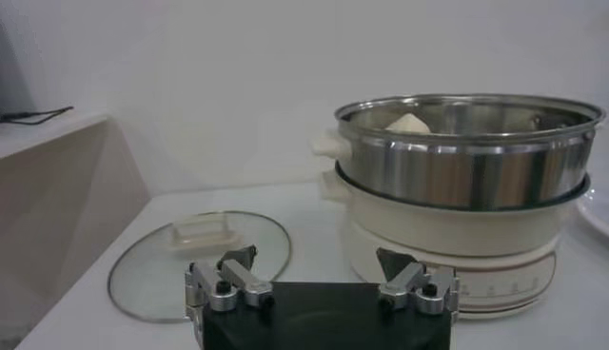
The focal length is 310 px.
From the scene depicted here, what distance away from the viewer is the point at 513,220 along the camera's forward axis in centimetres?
30.1

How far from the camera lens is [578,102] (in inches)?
14.61

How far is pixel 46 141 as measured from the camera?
52.4 centimetres

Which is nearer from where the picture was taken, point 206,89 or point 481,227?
point 481,227

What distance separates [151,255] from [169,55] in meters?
0.414

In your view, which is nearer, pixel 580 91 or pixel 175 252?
pixel 175 252

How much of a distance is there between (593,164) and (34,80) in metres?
1.291

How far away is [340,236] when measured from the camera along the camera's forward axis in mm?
547

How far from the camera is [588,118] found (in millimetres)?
340

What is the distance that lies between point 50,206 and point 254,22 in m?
0.677

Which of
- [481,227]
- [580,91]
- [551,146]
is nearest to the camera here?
[551,146]

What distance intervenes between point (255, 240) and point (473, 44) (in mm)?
618

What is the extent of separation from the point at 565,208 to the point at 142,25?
764 millimetres

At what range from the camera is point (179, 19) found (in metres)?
0.637

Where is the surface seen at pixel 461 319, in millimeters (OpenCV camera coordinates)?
(184, 168, 366)

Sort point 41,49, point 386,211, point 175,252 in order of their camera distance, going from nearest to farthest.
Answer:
1. point 386,211
2. point 175,252
3. point 41,49

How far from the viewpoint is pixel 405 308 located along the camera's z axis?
14.8cm

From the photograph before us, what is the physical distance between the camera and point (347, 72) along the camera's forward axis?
688 mm

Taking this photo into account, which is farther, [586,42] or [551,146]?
[586,42]

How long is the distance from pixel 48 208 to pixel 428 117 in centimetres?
90.7

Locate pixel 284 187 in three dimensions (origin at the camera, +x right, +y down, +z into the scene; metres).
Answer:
(-0.052, 0.027, 0.747)

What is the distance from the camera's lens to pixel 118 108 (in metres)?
0.697

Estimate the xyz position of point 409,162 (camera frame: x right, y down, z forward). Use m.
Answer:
(0.102, -0.014, 0.309)
